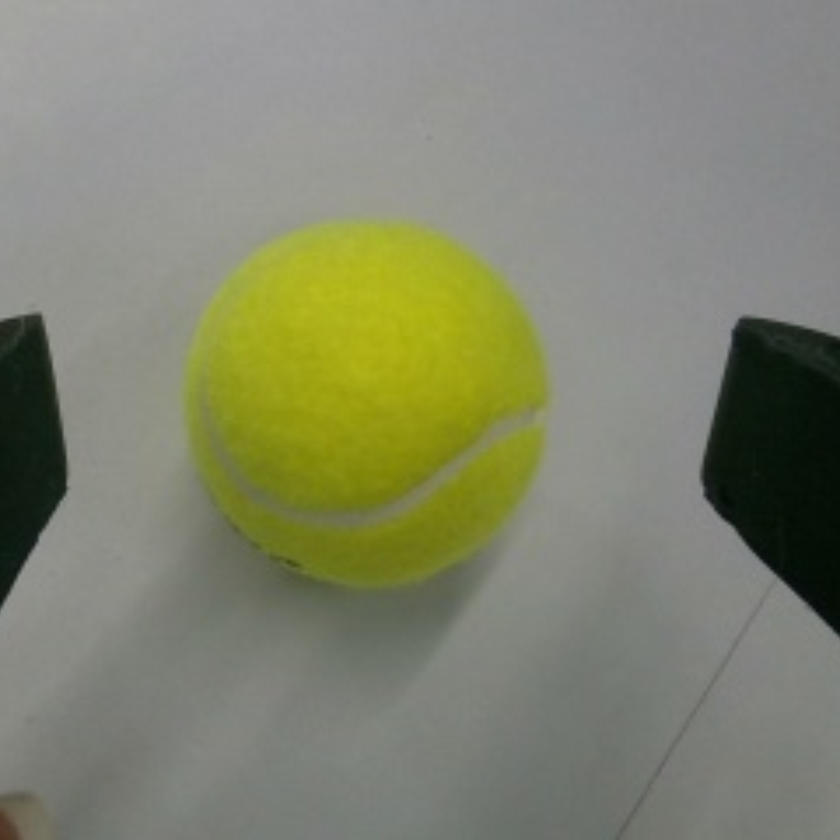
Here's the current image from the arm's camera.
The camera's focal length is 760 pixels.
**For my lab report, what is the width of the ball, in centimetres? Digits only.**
5.8

